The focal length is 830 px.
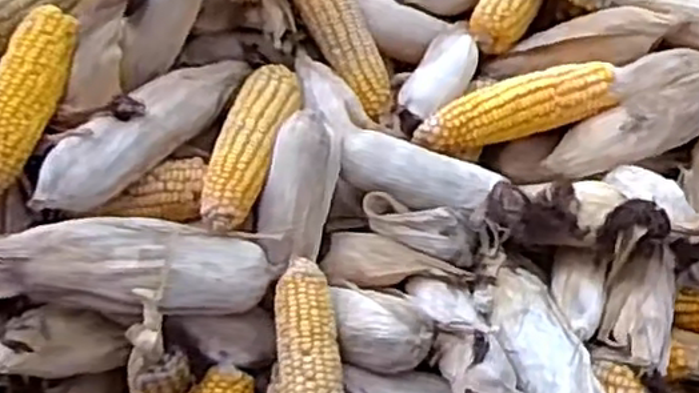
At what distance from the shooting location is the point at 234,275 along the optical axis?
2.089ft

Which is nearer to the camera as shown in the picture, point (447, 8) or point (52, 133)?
point (52, 133)

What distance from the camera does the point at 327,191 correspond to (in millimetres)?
679

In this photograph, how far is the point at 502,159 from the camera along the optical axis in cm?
76.5

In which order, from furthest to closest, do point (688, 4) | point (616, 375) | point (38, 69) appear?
1. point (688, 4)
2. point (38, 69)
3. point (616, 375)

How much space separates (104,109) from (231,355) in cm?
21.4

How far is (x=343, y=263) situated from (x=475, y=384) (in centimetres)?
15.8

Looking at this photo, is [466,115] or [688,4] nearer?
[466,115]

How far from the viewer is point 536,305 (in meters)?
0.64

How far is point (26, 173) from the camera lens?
696 millimetres

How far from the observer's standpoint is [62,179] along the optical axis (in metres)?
0.66

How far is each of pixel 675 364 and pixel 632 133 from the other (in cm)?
21.1

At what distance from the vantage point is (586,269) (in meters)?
0.67

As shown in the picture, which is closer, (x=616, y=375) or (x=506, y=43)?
(x=616, y=375)

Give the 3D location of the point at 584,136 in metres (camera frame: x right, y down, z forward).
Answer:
(0.214, -0.055, 0.732)

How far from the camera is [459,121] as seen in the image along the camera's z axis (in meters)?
0.71

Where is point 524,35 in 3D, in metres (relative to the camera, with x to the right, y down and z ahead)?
(0.177, -0.163, 0.822)

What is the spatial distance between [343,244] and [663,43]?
1.260 feet

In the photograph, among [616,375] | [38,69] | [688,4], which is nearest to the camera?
[616,375]

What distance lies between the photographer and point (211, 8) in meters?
0.77

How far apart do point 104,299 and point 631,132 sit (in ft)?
1.50

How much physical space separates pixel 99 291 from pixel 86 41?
7.98 inches

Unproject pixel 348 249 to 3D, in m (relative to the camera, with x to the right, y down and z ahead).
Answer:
(0.002, 0.044, 0.692)
